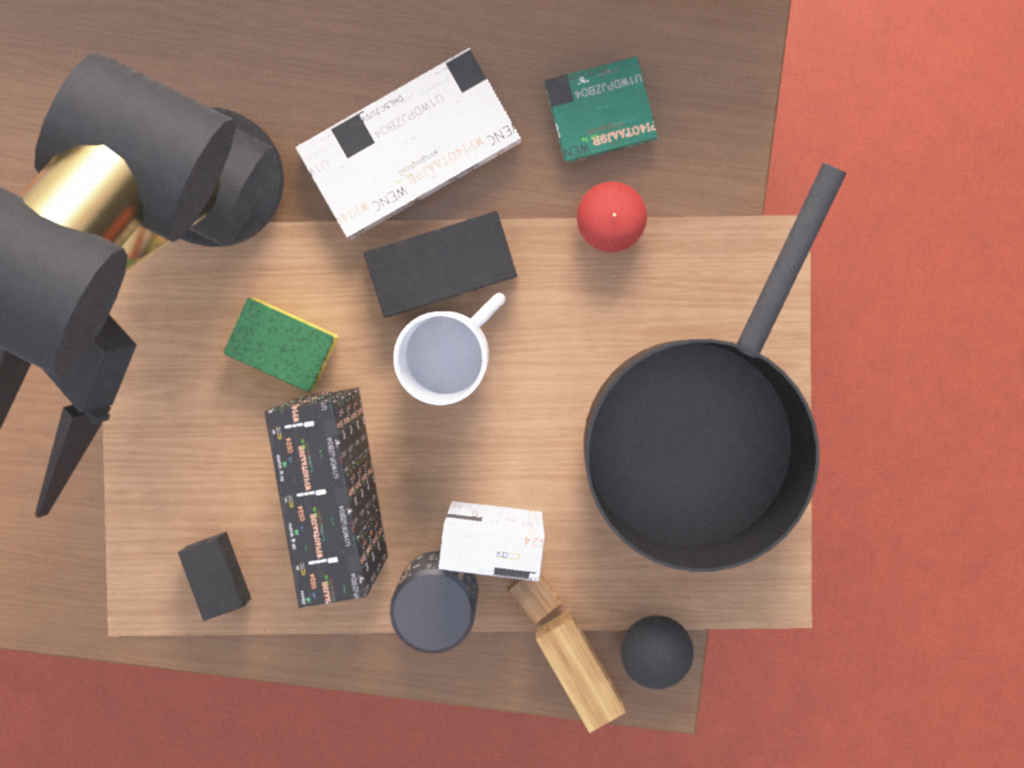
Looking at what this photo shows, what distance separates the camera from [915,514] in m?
2.10

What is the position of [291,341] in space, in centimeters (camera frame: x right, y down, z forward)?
(-19.8, -3.8, 144.2)

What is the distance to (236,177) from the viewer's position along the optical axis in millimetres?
1329

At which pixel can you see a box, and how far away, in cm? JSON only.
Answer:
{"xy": [440, 264], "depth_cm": 143.1}

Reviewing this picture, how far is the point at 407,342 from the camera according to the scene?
146.6cm

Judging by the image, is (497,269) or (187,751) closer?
(497,269)

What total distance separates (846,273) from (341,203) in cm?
87.4

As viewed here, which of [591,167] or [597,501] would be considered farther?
[591,167]

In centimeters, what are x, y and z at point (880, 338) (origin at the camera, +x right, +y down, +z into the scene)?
(47.9, -5.9, 208.6)

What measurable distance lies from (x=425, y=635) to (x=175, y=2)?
2.026ft

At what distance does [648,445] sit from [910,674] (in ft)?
2.66

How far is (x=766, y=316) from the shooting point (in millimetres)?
1356

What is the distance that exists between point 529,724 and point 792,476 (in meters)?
0.79

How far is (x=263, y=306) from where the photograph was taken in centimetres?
144.0

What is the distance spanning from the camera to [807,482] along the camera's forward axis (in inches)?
54.62

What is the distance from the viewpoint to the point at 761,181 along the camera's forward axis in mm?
1473

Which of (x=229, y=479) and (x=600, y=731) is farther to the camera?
(x=600, y=731)

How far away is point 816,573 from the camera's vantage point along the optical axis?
210.1 cm
